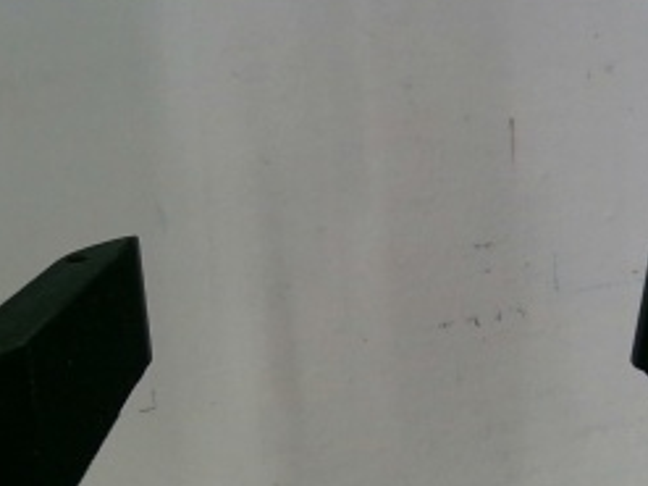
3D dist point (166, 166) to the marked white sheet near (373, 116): 2.8 inches
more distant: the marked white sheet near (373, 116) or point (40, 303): the marked white sheet near (373, 116)
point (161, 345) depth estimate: 7.7 inches
